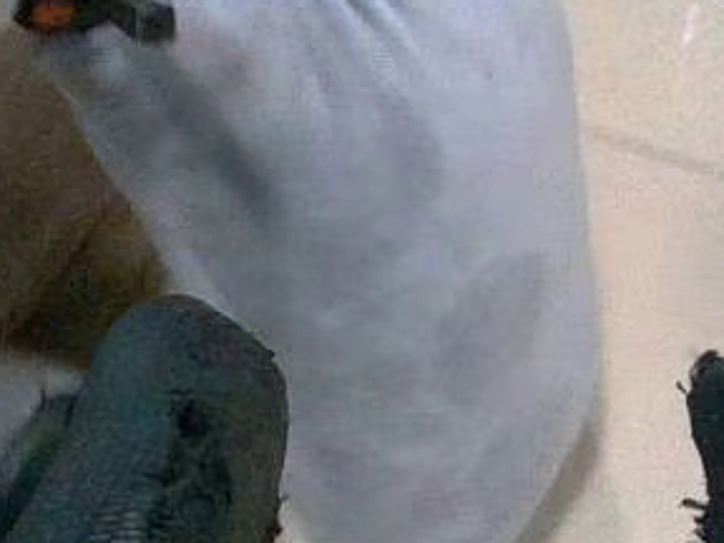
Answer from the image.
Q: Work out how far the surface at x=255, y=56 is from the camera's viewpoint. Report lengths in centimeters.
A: 38.3 cm
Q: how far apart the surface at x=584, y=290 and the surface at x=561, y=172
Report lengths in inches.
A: 3.2 in
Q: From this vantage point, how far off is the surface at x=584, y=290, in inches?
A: 21.9 in
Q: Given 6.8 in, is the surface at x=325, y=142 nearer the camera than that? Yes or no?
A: no
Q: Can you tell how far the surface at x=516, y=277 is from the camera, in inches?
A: 19.5 in
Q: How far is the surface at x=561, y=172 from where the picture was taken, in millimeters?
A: 503 mm
